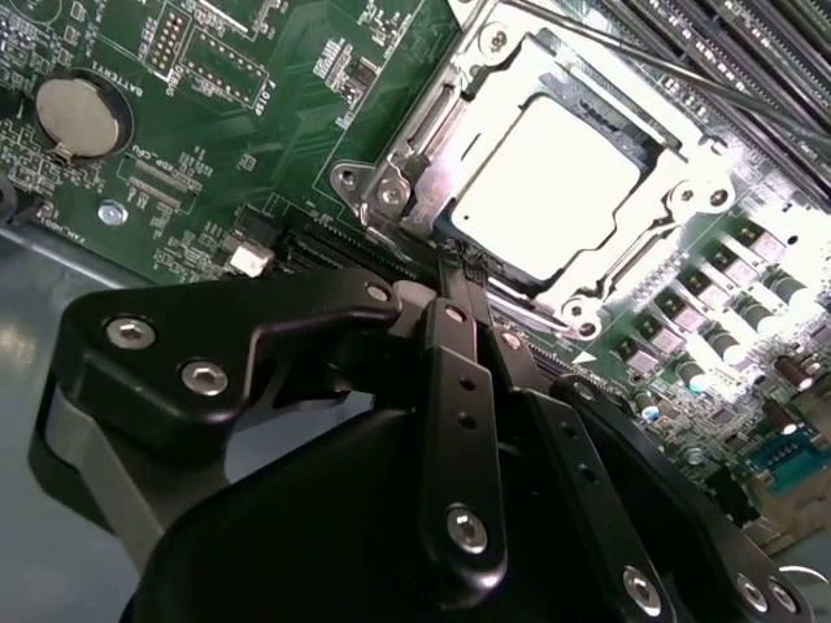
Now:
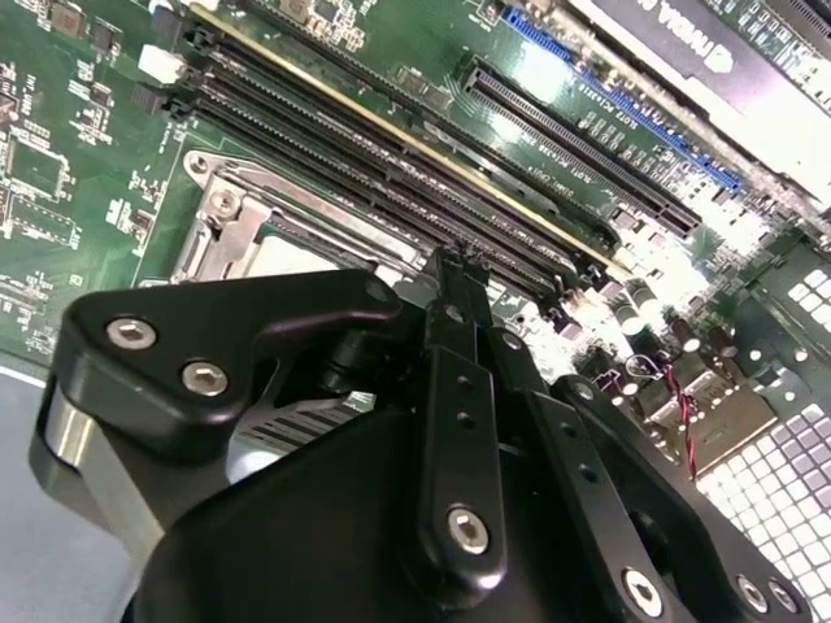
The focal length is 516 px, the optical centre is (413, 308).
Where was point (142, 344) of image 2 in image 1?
on the gripper
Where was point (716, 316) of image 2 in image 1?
out of view
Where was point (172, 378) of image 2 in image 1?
on the gripper
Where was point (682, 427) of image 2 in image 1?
out of view
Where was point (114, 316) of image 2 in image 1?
on the gripper
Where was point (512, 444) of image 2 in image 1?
on the gripper
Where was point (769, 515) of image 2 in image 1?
out of view
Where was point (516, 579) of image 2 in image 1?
on the gripper
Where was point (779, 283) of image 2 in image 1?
out of view
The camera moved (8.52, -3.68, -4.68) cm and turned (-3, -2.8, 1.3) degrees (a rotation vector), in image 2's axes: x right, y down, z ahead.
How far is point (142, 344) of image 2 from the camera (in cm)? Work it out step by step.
Same point in image 1: it moves with the camera, so can't triangulate
Depth by eye ~ 7.1 cm
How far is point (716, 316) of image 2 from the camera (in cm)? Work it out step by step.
Same point in image 1: out of view, so can't triangulate
Depth by eye ~ 19.7 cm
